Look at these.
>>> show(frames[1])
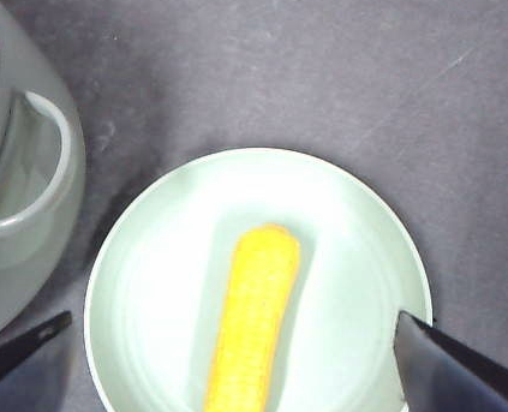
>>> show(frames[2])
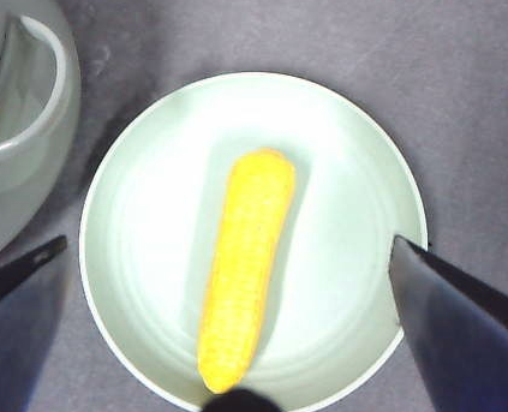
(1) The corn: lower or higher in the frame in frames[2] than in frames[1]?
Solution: higher
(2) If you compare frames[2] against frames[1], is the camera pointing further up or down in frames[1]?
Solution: up
